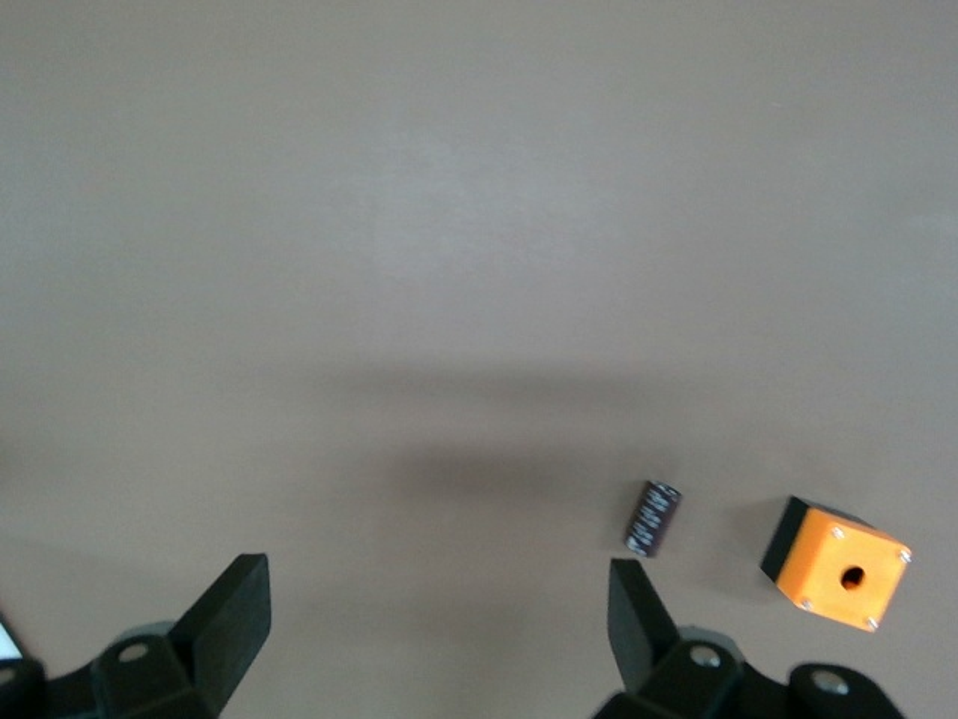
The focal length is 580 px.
the orange box at pixel (838, 563) left/right from fingers (centimetres): right by 30.2
fingers to the orange box at pixel (838, 563) forward along the gripper's pointing direction (centimetres): 28.3
